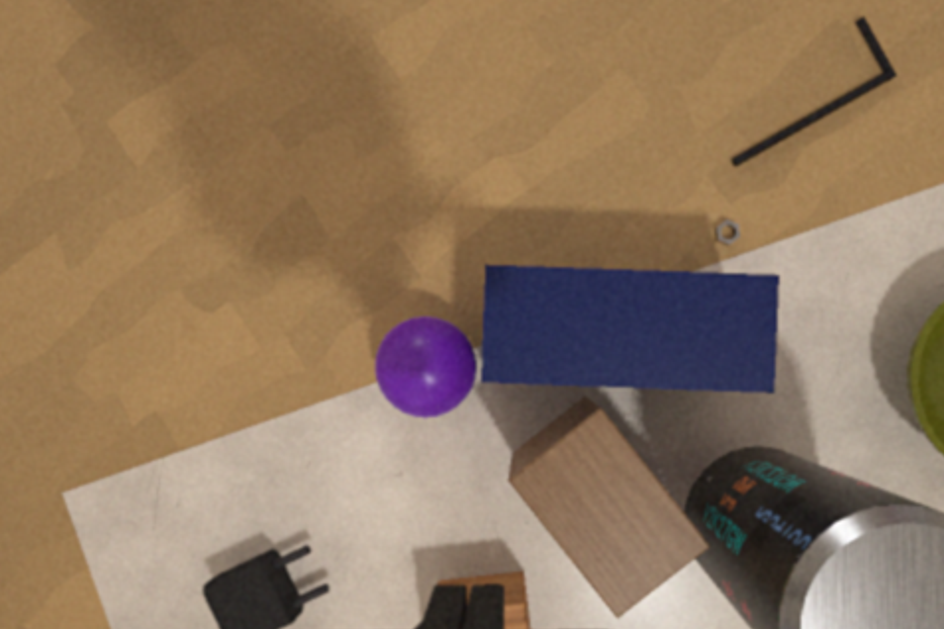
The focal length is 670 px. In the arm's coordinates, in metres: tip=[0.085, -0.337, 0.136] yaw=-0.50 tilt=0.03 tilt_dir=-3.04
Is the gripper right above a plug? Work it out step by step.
Plug: at (258, 594)
Where the gripper would land: (497, 479)
Gap right in the image: about -0.102 m
Gap up in the image: about -0.044 m
Image right, in the arm's axes = (cos(yaw), sin(yaw)) = (cos(-0.50), sin(-0.50)) = (0.878, -0.479)
Image up, in the arm's axes = (-sin(yaw), cos(yaw)) = (0.479, 0.878)
Move = gap right * image right + gap up * image up = -0.102 * (0.878, -0.479) + (-0.044) * (0.479, 0.878) = (-0.111, 0.010) m
New position = tip + move = (0.085, -0.337) + (-0.111, 0.010) = (-0.026, -0.327) m
Distance to move = sqrt((-0.111)^2 + 0.010^2) = 0.111 m
Lined up (within 0.02 m)? 0.111 >= 0.02, so no
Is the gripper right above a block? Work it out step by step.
Block: at (604, 507)
Where the gripper would land: (497, 479)
Gap right in the image: about 0.041 m
Gap up in the image: about 0.003 m
Image right, in the arm's axes = (cos(yaw), sin(yaw)) = (cos(-0.50), sin(-0.50)) = (0.878, -0.479)
Image up, in the arm's axes = (-sin(yaw), cos(yaw)) = (0.479, 0.878)
Move = gap right * image right + gap up * image up = 0.041 * (0.878, -0.479) + 0.003 * (0.479, 0.878) = (0.037, -0.017) m
New position = tip + move = (0.085, -0.337) + (0.037, -0.017) = (0.122, -0.354) m
Distance to move = sqrt(0.037^2 + (-0.017)^2) = 0.041 m
Lined up (within 0.02 m)? 0.041 >= 0.02, so no
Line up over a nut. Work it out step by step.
Nut: at (735, 232)
Where the gripper would land: (497, 479)
Gap right in the image: about 0.107 m
Gap up in the image: about 0.111 m
Image right, in the arm's axes = (cos(yaw), sin(yaw)) = (cos(-0.50), sin(-0.50)) = (0.878, -0.479)
Image up, in the arm's axes = (-sin(yaw), cos(yaw)) = (0.479, 0.878)
Move = gap right * image right + gap up * image up = 0.107 * (0.878, -0.479) + 0.111 * (0.479, 0.878) = (0.147, 0.046) m
New position = tip + move = (0.085, -0.337) + (0.147, 0.046) = (0.232, -0.291) m
Distance to move = sqrt(0.147^2 + 0.046^2) = 0.154 m
Lined up already (within 0.02 m)? 0.154 >= 0.02, so no
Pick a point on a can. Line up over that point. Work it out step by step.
Can: at (859, 592)
Where the gripper would land: (497, 479)
Gap right in the image: about 0.103 m
Gap up in the image: about -0.007 m
Image right, in the arm's axes = (cos(yaw), sin(yaw)) = (cos(-0.50), sin(-0.50)) = (0.878, -0.479)
Image up, in the arm's axes = (-sin(yaw), cos(yaw)) = (0.479, 0.878)
Move = gap right * image right + gap up * image up = 0.103 * (0.878, -0.479) + (-0.007) * (0.479, 0.878) = (0.087, -0.055) m
New position = tip + move = (0.085, -0.337) + (0.087, -0.055) = (0.172, -0.392) m
Distance to move = sqrt(0.087^2 + (-0.055)^2) = 0.103 m
Lined up already (within 0.02 m)? 0.103 >= 0.02, so no
